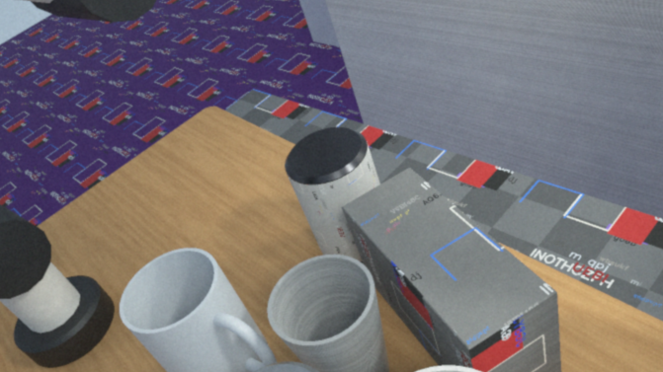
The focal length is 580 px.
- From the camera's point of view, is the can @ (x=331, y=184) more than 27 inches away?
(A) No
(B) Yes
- (A) No
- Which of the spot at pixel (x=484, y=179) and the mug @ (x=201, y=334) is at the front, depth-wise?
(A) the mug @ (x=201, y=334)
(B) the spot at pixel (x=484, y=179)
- (A) the mug @ (x=201, y=334)
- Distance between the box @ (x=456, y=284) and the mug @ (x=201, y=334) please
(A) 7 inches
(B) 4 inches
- (A) 7 inches
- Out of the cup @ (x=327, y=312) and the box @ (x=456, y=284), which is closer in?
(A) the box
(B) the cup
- (A) the box
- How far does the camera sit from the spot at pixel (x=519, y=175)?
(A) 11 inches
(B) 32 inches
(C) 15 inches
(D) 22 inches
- (D) 22 inches
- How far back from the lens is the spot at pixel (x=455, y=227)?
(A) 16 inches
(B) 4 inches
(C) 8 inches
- (A) 16 inches
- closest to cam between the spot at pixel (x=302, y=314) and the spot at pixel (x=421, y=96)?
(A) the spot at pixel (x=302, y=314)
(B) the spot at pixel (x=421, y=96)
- (A) the spot at pixel (x=302, y=314)
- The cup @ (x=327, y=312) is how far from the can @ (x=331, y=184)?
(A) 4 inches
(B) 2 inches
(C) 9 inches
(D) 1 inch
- (A) 4 inches
